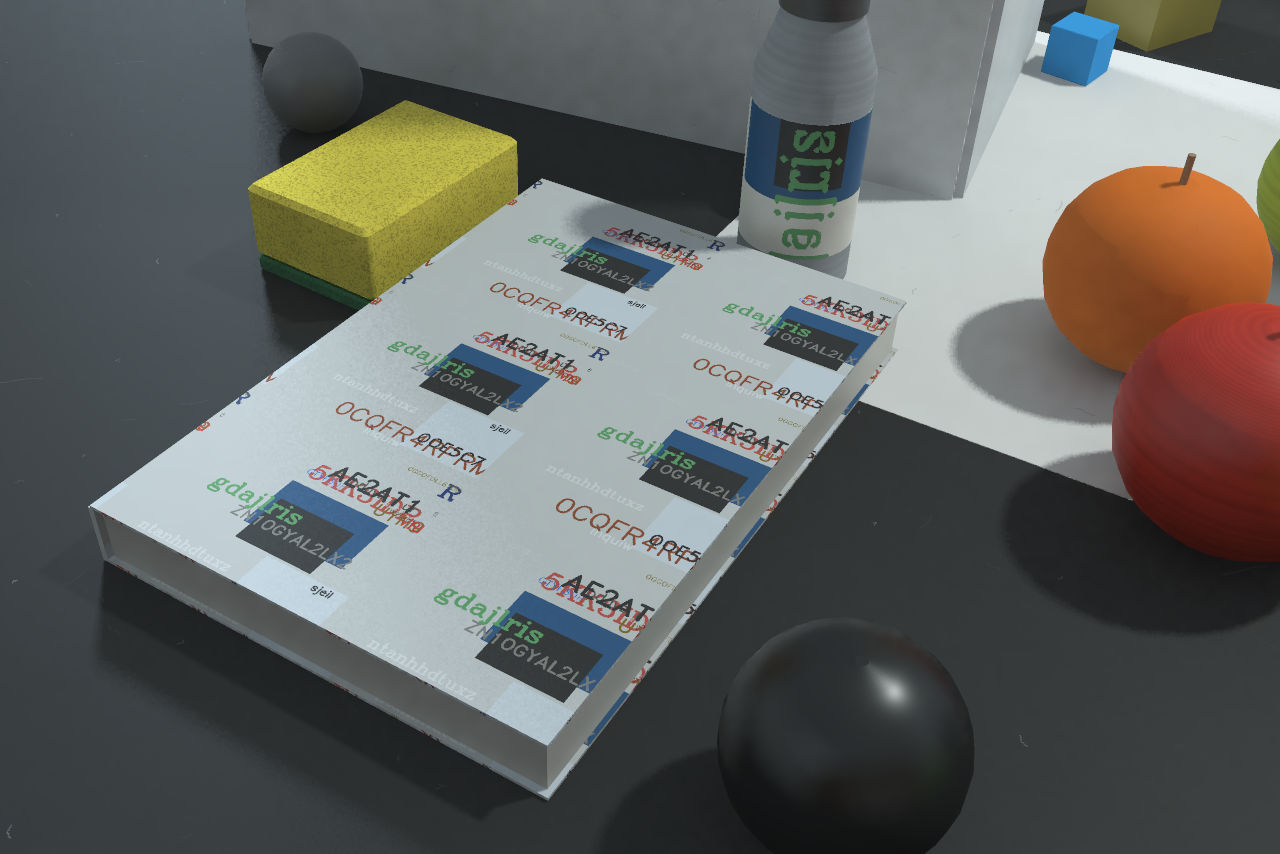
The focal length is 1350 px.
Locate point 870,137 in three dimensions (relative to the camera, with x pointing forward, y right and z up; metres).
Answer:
(0.549, 0.094, 0.118)

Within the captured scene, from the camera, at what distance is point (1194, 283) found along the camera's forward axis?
41.7 cm

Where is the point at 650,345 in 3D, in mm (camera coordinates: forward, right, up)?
(429, 3, 26)

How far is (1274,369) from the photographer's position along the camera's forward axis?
35.3 centimetres

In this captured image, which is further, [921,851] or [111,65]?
[111,65]

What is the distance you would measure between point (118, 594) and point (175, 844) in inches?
3.35

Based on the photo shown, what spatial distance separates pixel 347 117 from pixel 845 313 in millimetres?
244

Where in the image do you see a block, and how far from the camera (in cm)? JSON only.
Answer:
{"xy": [1079, 48], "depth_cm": 63.4}

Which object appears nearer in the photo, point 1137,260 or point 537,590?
point 537,590

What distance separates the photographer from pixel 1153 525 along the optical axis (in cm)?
40.4

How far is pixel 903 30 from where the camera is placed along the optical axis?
0.518m

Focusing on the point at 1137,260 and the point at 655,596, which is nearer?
the point at 655,596

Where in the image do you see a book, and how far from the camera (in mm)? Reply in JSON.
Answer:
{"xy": [510, 471], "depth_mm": 380}

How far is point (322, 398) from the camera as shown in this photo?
402mm

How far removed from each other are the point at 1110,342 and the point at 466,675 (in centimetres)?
24.1

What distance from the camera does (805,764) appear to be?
27.6 cm

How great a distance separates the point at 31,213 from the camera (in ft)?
1.698

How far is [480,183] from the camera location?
19.53 inches

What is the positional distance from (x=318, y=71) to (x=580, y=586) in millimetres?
297
